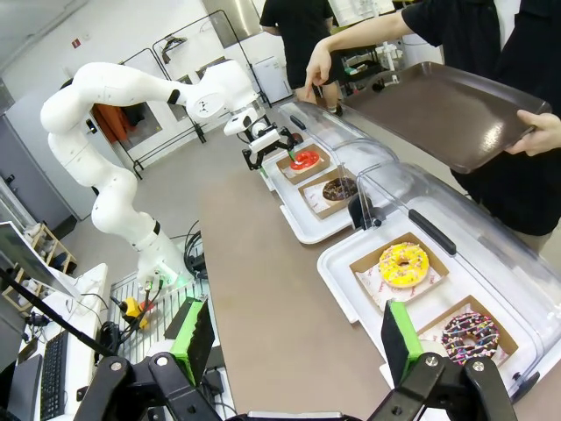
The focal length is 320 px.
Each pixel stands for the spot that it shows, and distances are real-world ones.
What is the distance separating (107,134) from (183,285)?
346.2cm

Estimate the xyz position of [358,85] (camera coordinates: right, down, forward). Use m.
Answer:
(0.806, -1.389, 3.072)

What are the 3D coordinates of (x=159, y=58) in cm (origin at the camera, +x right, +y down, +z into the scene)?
(-146.7, -194.0, 333.5)

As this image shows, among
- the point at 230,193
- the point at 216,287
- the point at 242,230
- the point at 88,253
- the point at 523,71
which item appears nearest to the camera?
the point at 523,71

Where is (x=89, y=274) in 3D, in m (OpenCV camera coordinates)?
(-0.802, 0.237, 1.157)

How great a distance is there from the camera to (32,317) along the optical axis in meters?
1.016

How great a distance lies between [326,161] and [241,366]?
0.617m

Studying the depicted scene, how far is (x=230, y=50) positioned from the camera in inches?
141.68

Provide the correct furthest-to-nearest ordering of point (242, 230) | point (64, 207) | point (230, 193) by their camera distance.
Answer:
point (64, 207) → point (230, 193) → point (242, 230)

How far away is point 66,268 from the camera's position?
2721mm

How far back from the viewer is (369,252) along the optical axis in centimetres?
62.7

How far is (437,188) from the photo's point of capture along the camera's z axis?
64.8 centimetres

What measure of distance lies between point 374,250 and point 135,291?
869mm

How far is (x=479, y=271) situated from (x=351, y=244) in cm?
26.5

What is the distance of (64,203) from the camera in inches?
141.59

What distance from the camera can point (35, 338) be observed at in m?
0.955

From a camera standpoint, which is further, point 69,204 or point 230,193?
point 69,204

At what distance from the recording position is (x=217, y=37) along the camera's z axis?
344.8cm

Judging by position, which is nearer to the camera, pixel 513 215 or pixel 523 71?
pixel 523 71

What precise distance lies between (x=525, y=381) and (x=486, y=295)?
0.618ft

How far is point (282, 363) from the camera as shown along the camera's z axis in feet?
1.754

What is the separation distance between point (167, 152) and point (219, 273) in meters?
3.728

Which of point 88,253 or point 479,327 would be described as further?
point 88,253
